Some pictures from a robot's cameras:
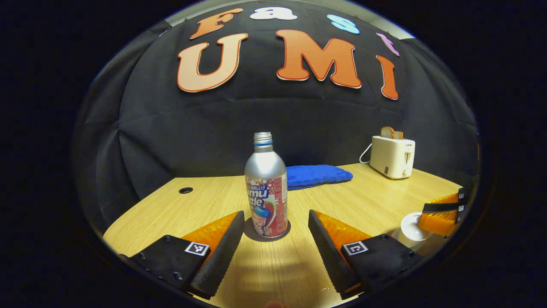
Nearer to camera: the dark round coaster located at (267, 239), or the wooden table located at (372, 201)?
The dark round coaster.
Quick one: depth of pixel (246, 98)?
Approx. 16 inches.
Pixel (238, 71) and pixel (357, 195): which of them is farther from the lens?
Pixel (238, 71).
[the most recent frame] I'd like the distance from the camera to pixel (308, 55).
Approx. 14 inches.
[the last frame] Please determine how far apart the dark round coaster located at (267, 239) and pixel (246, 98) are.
Approx. 18 inches.
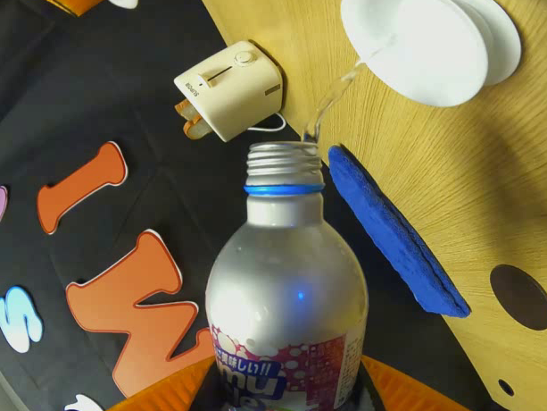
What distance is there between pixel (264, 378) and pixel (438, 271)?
Approx. 14 inches.
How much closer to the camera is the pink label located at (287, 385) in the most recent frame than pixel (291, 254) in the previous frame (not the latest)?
3 inches.
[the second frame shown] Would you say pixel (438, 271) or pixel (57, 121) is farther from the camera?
Pixel (57, 121).
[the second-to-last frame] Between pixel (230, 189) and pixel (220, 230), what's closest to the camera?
Pixel (220, 230).
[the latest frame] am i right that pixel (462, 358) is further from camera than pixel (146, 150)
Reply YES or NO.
NO.
